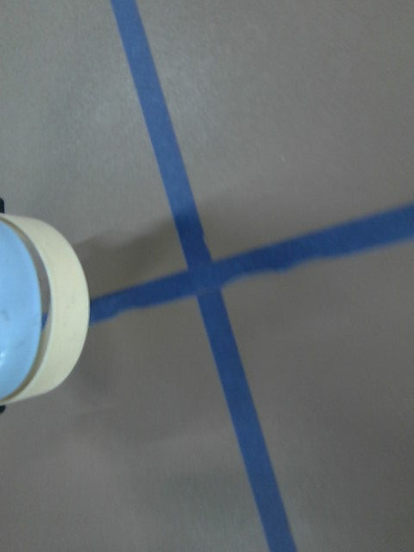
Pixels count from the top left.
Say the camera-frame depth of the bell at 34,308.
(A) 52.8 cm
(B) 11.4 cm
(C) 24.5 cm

B

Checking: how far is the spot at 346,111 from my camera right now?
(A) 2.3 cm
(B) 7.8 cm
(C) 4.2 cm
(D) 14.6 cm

D

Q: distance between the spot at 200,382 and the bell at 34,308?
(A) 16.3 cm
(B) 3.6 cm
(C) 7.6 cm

C

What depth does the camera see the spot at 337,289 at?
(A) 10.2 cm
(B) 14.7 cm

B

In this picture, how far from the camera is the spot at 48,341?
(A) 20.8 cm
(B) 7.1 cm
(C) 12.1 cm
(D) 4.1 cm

C

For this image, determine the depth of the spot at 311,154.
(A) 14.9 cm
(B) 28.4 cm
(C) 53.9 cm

A

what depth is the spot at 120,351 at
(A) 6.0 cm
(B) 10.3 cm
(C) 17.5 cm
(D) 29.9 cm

C

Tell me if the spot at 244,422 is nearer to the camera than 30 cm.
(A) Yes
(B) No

A

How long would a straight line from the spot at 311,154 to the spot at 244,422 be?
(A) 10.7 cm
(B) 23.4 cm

A

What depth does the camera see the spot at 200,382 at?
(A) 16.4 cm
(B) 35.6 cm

A

